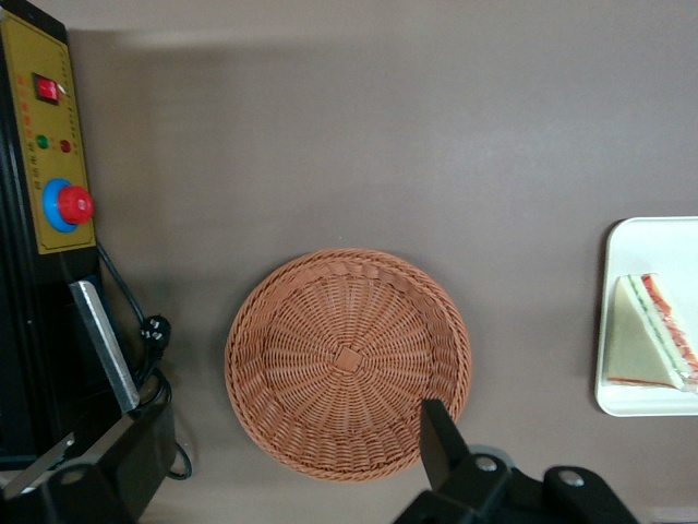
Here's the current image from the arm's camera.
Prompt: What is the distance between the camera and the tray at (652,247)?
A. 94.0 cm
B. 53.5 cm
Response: B

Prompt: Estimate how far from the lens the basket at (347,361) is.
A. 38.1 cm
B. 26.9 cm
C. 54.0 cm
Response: C

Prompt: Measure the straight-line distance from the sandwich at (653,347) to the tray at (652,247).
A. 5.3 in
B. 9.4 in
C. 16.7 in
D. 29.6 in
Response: A

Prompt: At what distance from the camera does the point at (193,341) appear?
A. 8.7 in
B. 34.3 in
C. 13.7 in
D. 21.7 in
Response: D

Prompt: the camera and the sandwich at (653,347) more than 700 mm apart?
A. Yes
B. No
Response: B

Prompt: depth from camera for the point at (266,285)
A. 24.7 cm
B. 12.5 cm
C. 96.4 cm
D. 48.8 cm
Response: D

